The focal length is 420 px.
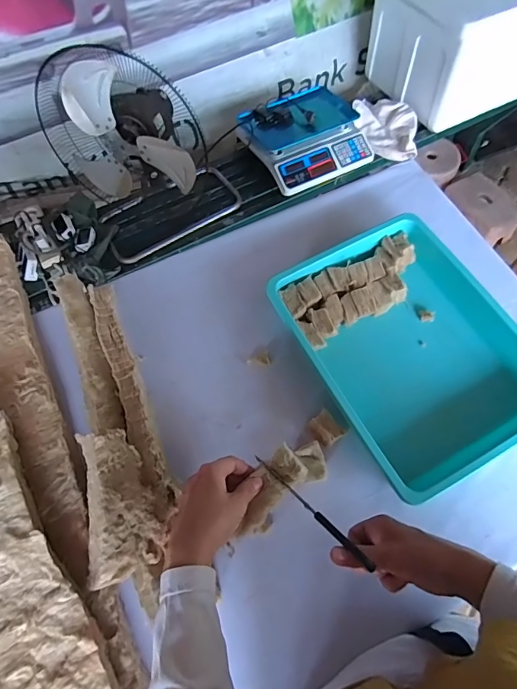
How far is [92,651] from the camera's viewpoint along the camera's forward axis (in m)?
0.418

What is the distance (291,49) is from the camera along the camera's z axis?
1.424m

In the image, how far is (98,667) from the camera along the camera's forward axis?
0.414 m

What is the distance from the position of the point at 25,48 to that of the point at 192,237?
677 millimetres

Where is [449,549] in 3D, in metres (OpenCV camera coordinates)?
(0.178, 0.192, 0.396)

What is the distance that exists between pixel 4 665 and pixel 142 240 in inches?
41.54

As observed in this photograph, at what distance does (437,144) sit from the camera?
1.644 meters

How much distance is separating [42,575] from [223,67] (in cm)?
149.5

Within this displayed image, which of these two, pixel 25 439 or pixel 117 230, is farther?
pixel 117 230

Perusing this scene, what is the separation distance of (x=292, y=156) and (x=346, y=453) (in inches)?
38.66

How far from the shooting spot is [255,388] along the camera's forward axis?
0.597 m

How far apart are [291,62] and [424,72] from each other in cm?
45.3

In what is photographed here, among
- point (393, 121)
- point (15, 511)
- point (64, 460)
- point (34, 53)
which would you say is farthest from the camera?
point (393, 121)

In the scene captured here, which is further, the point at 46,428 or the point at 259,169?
the point at 259,169

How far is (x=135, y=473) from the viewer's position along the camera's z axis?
19.75 inches

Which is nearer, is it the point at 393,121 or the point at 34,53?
the point at 34,53

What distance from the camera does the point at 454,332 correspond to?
1.980 ft

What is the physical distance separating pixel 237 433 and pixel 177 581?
22.9cm

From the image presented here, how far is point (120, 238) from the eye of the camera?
4.075 feet

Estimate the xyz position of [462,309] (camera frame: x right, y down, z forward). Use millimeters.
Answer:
(293, -50, 606)

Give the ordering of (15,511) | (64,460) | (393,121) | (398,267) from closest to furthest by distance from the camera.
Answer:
(15,511), (64,460), (398,267), (393,121)

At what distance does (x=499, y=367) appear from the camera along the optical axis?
580mm

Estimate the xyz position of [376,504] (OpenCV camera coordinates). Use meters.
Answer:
(0.142, 0.194, 0.513)
